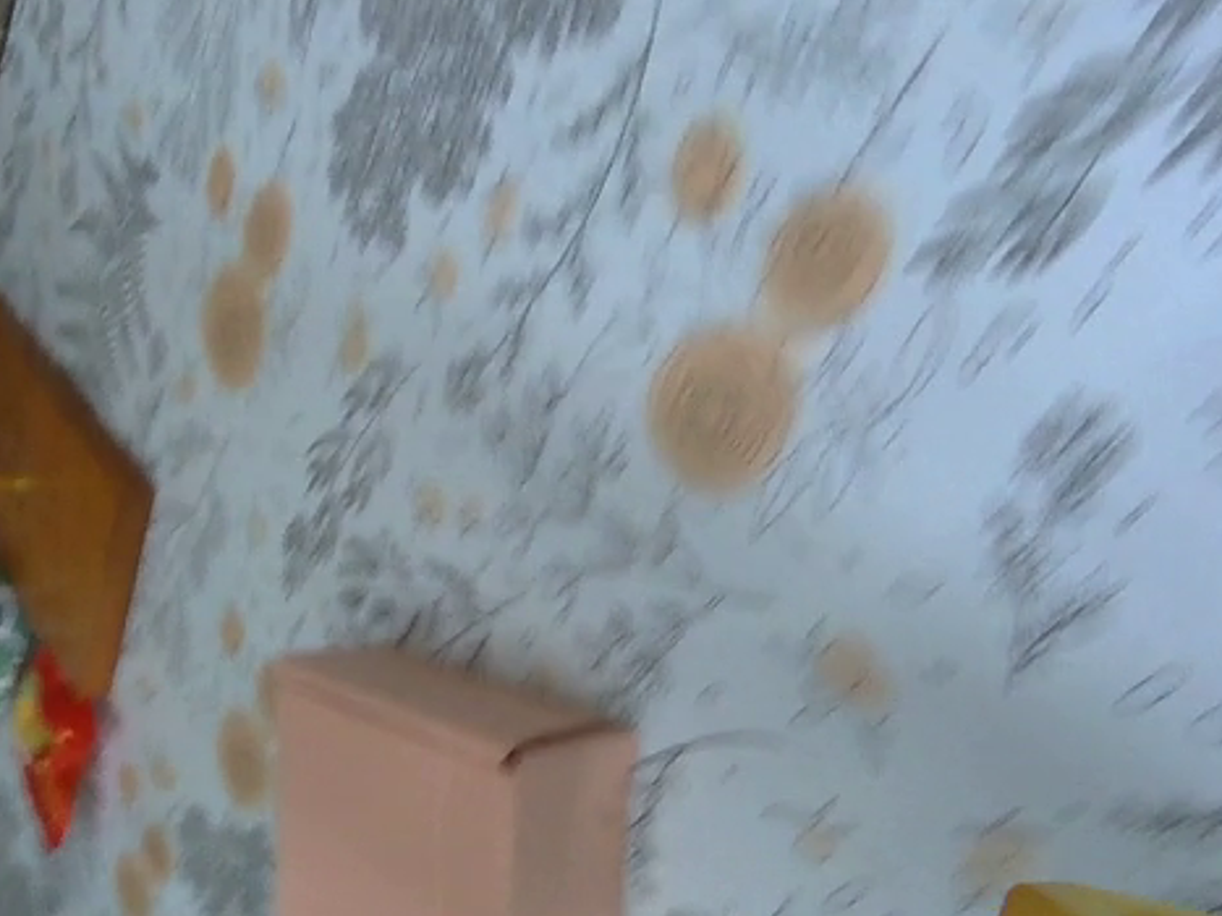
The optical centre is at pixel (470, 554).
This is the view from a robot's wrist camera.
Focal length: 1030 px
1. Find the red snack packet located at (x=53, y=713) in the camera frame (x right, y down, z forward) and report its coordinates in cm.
-20.4, 7.8, 49.8
